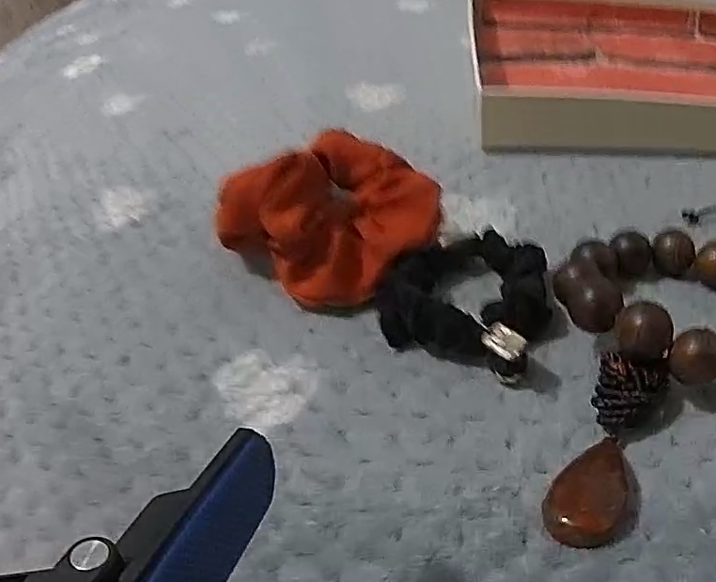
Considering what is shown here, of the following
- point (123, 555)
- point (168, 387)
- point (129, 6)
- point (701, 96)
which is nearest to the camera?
point (123, 555)

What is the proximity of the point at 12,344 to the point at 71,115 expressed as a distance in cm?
25.8

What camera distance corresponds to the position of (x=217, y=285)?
0.247 metres

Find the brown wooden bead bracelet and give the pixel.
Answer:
(685,311)

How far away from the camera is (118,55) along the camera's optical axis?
0.519m

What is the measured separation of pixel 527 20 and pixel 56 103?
1.377ft

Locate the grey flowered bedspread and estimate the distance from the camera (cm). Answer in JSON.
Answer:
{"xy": [38, 253], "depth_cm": 28.0}

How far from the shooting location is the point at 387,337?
8.20 inches

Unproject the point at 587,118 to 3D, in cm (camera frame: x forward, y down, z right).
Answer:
(27.3, -8.9, 11.5)

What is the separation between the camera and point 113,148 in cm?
35.7

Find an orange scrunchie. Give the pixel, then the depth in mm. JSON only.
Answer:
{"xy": [324, 212], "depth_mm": 226}

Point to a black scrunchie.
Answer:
(465, 298)

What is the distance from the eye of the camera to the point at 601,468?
0.502ft

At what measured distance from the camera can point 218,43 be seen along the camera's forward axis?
49.5 cm

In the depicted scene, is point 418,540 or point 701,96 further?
point 701,96

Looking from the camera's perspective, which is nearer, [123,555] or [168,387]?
[123,555]

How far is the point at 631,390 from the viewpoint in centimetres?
16.6

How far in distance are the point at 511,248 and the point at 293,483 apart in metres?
0.122

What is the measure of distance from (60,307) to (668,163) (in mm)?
316

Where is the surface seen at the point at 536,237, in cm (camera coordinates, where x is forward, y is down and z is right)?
(24.4, -2.3, 7.7)

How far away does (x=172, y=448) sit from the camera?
0.186 m

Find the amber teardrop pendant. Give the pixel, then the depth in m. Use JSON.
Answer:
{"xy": [594, 502], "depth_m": 0.144}
